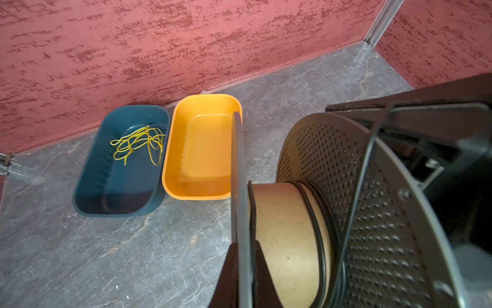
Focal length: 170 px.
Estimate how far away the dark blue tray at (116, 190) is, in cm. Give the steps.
Real size ≈ 24.3 cm
Opposite edges: (118, 216), (125, 106)
Apparent size = sqrt((125 - 118)^2 + (216 - 106)^2) = 110 px
Distance = focal length * real size / apparent size = 170 * 24.3 / 110 = 37.6 cm
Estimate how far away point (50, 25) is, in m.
0.30
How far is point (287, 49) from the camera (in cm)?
53.6
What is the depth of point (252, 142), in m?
0.45
